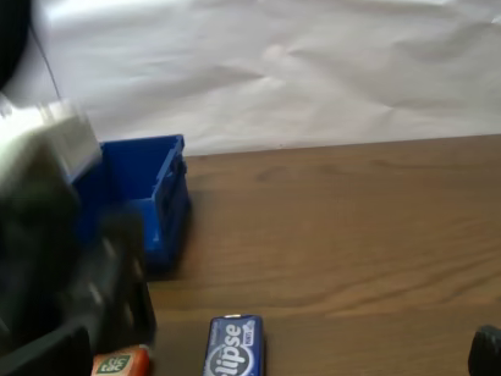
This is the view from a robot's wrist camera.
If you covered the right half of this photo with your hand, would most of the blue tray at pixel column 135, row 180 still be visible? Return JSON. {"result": "yes"}
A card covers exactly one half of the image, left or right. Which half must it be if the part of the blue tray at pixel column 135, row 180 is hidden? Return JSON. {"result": "left"}
